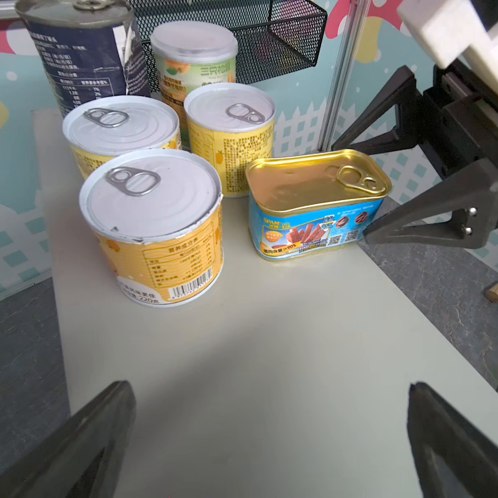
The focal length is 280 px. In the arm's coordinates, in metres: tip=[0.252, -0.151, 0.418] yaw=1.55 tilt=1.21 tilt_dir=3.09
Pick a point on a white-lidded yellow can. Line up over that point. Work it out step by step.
White-lidded yellow can: at (228, 109)
Where the gripper would land: (257, 439)
Error right in the image ≈ -0.030 m
Error up in the image ≈ 0.200 m
Image right, in the arm's axes = (cos(yaw), sin(yaw)) = (cos(1.55), sin(1.55)) = (0.021, 1.000)
Image up, in the arm's axes = (-sin(yaw), cos(yaw)) = (-1.000, 0.021)
Move = error right × image right + error up × image up = -0.030 × (0.021, 1.000) + 0.200 × (-1.000, 0.021) = (-0.201, -0.026) m
Target = tip + move = (0.252, -0.151) + (-0.201, -0.026) = (0.051, -0.177) m
Length of the move = √((-0.201)² + (-0.026)²) = 0.203 m
Lined up before moving (within 0.02 m)? 0.203 ≥ 0.02, so no
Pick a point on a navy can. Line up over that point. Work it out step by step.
Navy can: at (85, 33)
Where the gripper would land: (257, 439)
Error right in the image ≈ -0.124 m
Error up in the image ≈ 0.195 m
Image right, in the arm's axes = (cos(yaw), sin(yaw)) = (cos(1.55), sin(1.55)) = (0.021, 1.000)
Image up, in the arm's axes = (-sin(yaw), cos(yaw)) = (-1.000, 0.021)
Move = error right × image right + error up × image up = -0.124 × (0.021, 1.000) + 0.195 × (-1.000, 0.021) = (-0.198, -0.120) m
Target = tip + move = (0.252, -0.151) + (-0.198, -0.120) = (0.054, -0.271) m
Length of the move = √((-0.198)² + (-0.120)²) = 0.232 m
Lined up before moving (within 0.02 m)? 0.232 ≥ 0.02, so no
